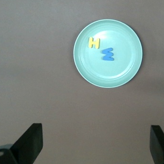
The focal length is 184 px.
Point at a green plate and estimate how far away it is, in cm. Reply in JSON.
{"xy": [121, 72], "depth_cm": 55.4}
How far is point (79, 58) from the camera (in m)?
0.550
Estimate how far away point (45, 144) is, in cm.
62.7
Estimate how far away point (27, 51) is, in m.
0.575
